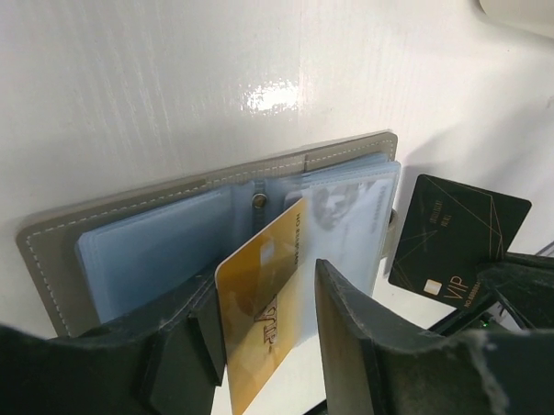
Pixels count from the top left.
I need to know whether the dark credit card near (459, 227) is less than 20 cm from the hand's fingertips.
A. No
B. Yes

B. Yes

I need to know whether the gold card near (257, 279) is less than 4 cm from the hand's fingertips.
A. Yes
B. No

A. Yes

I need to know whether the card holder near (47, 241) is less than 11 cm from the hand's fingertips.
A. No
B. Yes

B. Yes

